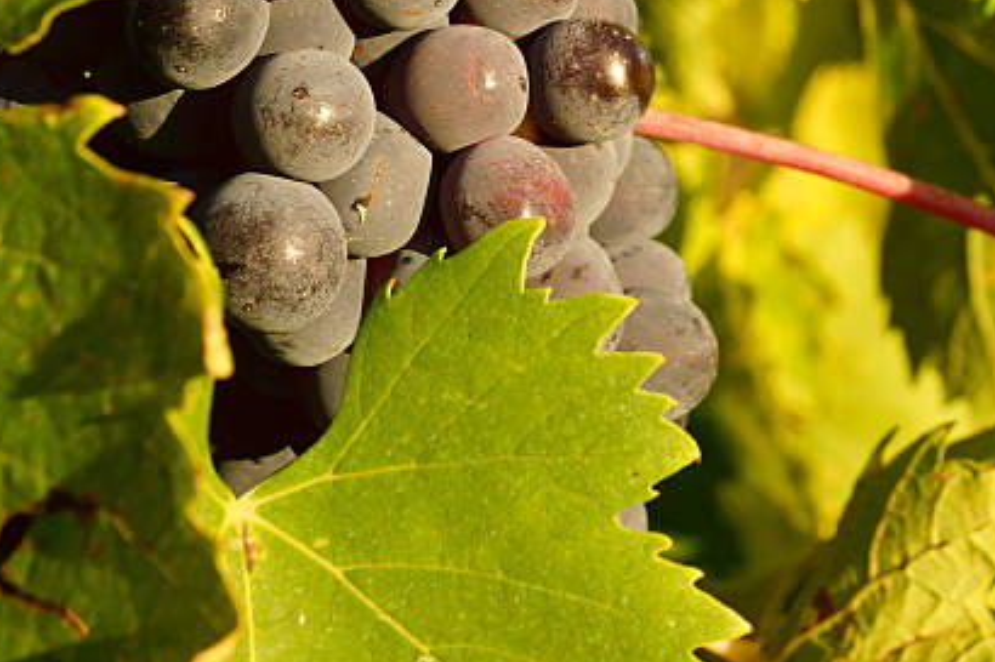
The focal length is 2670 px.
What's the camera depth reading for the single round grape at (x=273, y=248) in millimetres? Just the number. 280
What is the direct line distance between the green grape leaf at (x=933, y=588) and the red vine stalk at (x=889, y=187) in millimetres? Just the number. 55
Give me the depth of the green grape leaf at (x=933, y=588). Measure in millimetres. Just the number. 355
